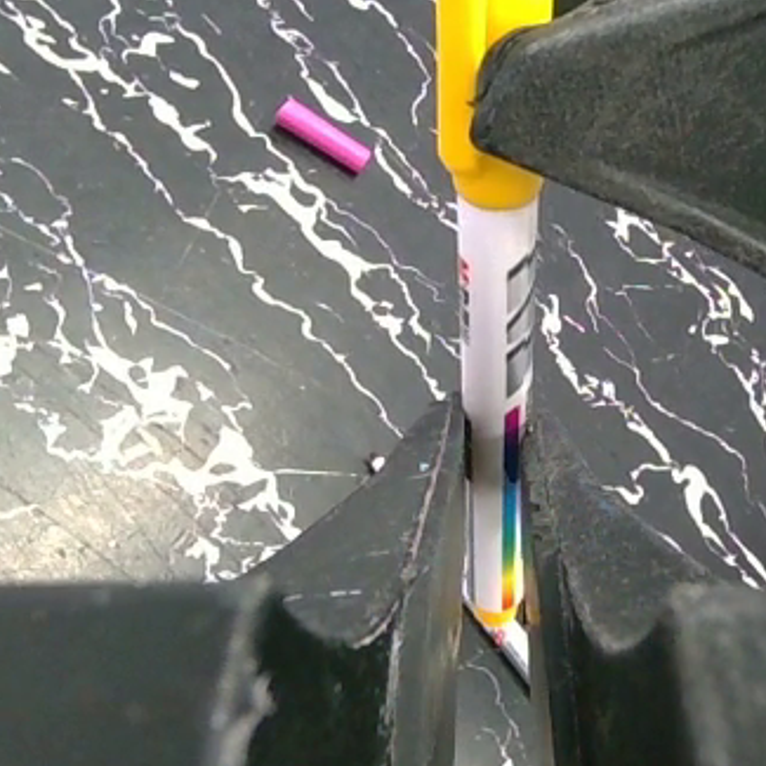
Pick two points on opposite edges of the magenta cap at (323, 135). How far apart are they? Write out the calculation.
True span ≈ 4.2 cm
Endpoints: (282, 109), (367, 164)
Span in the image = sqrt((367 - 282)^2 + (164 - 109)^2) = 101 px
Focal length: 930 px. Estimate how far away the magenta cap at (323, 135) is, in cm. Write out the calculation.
Distance from the camera = focal length * true span / span in the image = 930 * 4.2 / 101 = 38.7 cm
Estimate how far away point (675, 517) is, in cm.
40.9
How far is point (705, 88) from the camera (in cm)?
9.8
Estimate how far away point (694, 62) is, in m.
0.096
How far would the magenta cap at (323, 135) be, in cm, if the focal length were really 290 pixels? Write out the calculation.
Distance from the camera = focal length * true span / span in the image = 290 * 4.2 / 101 = 12.1 cm
